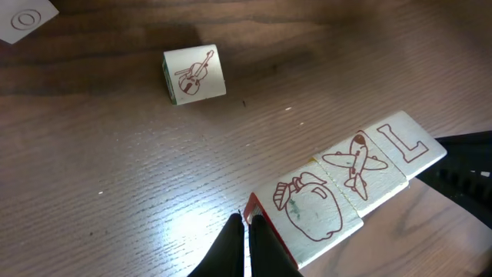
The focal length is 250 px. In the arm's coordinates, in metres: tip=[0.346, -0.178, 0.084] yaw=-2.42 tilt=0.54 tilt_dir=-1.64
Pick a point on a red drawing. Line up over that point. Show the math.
Red drawing: at (303, 197)
Spot straight below the gripper: (196, 175)
Offset right in the picture ≈ 0.018 m
Offset up in the picture ≈ 0.014 m, ignoring height (the point only appears below the landing spot because of the viewpoint)
Picture right, in the arm's axes = (cos(yaw), sin(yaw)) = (cos(-2.42), sin(-2.42)) = (-0.751, -0.661)
Picture up, in the arm's axes = (-sin(yaw), cos(yaw)) = (0.661, -0.751)
Move = offset right · picture right + offset up · picture up = 0.018 · (-0.751, -0.661) + 0.014 · (0.661, -0.751) = (-0.004, -0.022) m
New position = tip + move = (0.346, -0.178) + (-0.004, -0.022) = (0.342, -0.200) m
Distance to move = √((-0.004)² + (-0.022)²) = 0.022 m
Lined up before the move (within 0.02 m)? 0.022 ≥ 0.02, so no
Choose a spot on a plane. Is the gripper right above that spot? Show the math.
Plane: at (356, 161)
Spot straight below the gripper: (196, 175)
Offset right in the picture ≈ 0.045 m
Offset up in the picture ≈ 0.024 m
Picture right, in the arm's axes = (cos(yaw), sin(yaw)) = (cos(-2.42), sin(-2.42)) = (-0.751, -0.661)
Picture up, in the arm's axes = (-sin(yaw), cos(yaw)) = (0.661, -0.751)
Move = offset right · picture right + offset up · picture up = 0.045 · (-0.751, -0.661) + 0.024 · (0.661, -0.751) = (-0.018, -0.048) m
New position = tip + move = (0.346, -0.178) + (-0.018, -0.048) = (0.328, -0.226) m
Distance to move = √((-0.018)² + (-0.048)²) = 0.051 m
Lined up (within 0.02 m)? 0.051 ≥ 0.02, so no
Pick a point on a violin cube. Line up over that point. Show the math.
Violin cube: at (192, 68)
Spot straight below the gripper: (196, 175)
Offset right in the picture ≈ -0.008 m
Offset up in the picture ≈ 0.070 m
Picture right, in the arm's axes = (cos(yaw), sin(yaw)) = (cos(-2.42), sin(-2.42)) = (-0.751, -0.661)
Picture up, in the arm's axes = (-sin(yaw), cos(yaw)) = (0.661, -0.751)
Move = offset right · picture right + offset up · picture up = -0.008 · (-0.751, -0.661) + 0.070 · (0.661, -0.751) = (0.052, -0.047) m
New position = tip + move = (0.346, -0.178) + (0.052, -0.047) = (0.398, -0.225) m
Distance to move = √(0.052² + (-0.047)²) = 0.070 m
Lined up before the move (within 0.02 m)? 0.070 ≥ 0.02, so no
